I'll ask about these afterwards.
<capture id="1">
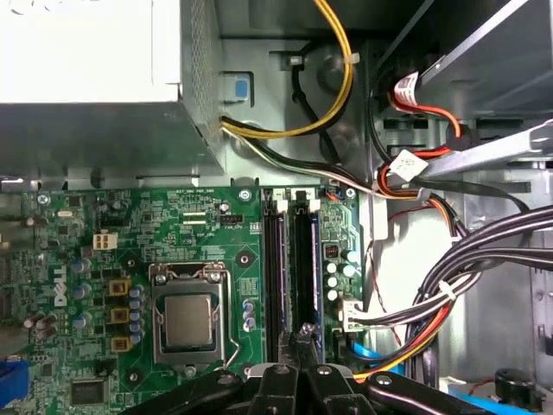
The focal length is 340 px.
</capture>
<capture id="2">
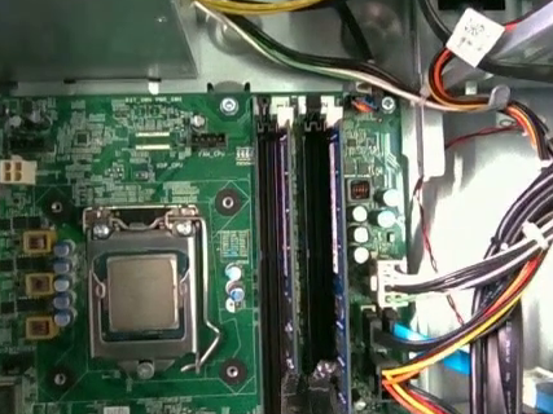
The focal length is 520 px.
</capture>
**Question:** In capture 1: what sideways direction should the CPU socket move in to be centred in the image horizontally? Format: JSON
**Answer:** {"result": "right"}

